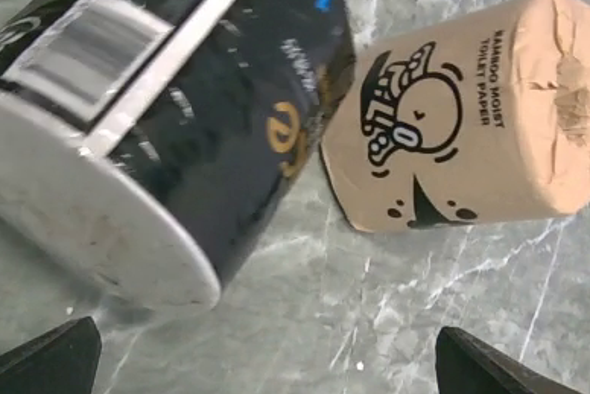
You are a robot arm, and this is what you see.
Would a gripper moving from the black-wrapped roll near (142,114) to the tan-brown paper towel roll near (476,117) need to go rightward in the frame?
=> Yes.
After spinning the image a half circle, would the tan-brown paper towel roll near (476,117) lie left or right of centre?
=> Left.
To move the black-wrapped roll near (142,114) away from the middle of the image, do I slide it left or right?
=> Left.
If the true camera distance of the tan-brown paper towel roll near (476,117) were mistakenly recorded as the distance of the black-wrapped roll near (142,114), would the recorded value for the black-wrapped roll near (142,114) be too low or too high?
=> Too high.
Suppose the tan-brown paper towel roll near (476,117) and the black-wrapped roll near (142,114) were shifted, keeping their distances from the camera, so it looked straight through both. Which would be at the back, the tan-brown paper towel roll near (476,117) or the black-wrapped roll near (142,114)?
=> The tan-brown paper towel roll.
